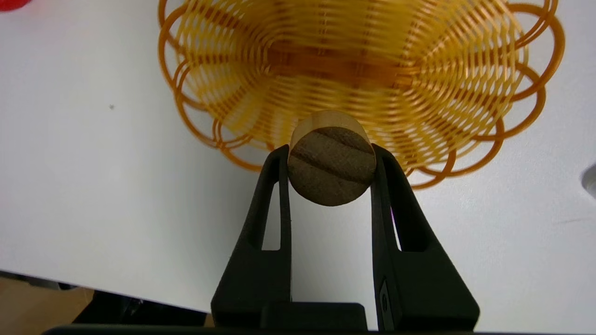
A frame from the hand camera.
> dist the yellow basket at pixel [242, 70] to point [308, 111]?
~4.8 centimeters
> how far away is the yellow basket at pixel [242, 70] from the camera in this shot
~18.3 centimeters
> In terms of depth, which comes first from the camera: point [308, 111] or point [186, 181]?
point [308, 111]
> Need depth of point [106, 50] from the camera.
~21.1 centimeters
> How far apart, point to point, are point [20, 255] and point [424, 89]?
~40.5 centimeters
> When you look at this picture and think about how far things are from the camera, which would you say is nearer, point [336, 152] or point [20, 255]?
point [336, 152]
> the depth at point [424, 89]?
~17.7 centimeters
> what's the real distance point [339, 37] to point [336, 152]
~9.5 centimeters
